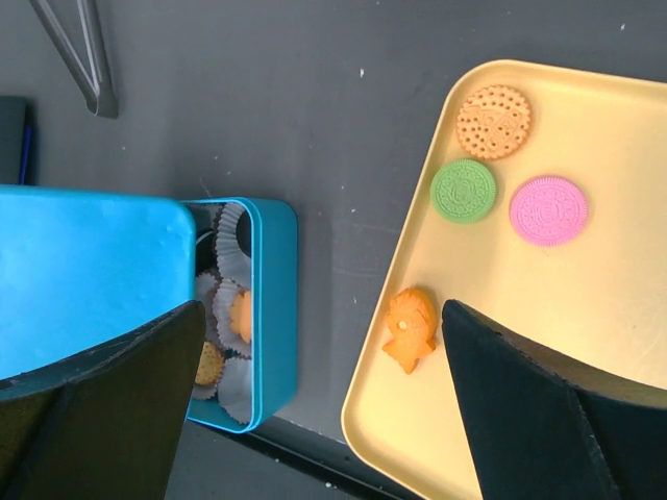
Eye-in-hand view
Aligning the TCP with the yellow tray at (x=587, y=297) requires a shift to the right.
